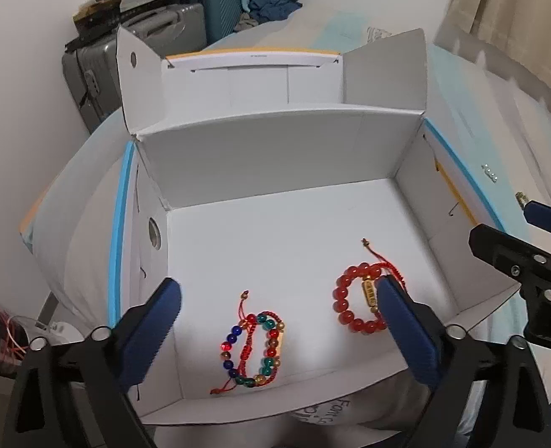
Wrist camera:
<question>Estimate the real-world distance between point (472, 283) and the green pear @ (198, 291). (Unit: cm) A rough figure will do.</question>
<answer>I can't see the green pear here.</answer>
